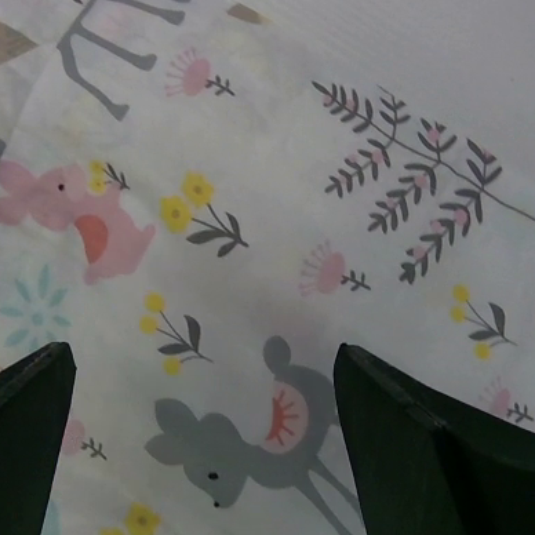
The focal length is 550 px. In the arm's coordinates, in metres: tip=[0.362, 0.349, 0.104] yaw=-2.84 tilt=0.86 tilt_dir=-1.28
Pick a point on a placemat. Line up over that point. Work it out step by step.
Placemat: pixel (219, 226)
Spot straight below the gripper: (201, 329)
Gap right in the image: about 0.008 m
Gap up in the image: about 0.045 m
Image right, in the arm's axes = (cos(yaw), sin(yaw)) = (cos(-2.84), sin(-2.84)) = (-0.955, -0.297)
Image up, in the arm's axes = (-sin(yaw), cos(yaw)) = (0.297, -0.955)
Move = gap right * image right + gap up * image up = 0.008 * (-0.955, -0.297) + 0.045 * (0.297, -0.955) = (0.006, -0.045) m
New position = tip + move = (0.362, 0.349) + (0.006, -0.045) = (0.368, 0.304) m
Distance to move = sqrt(0.006^2 + (-0.045)^2) = 0.045 m
Lined up before the move (within 0.02 m)? 0.045 >= 0.02, so no
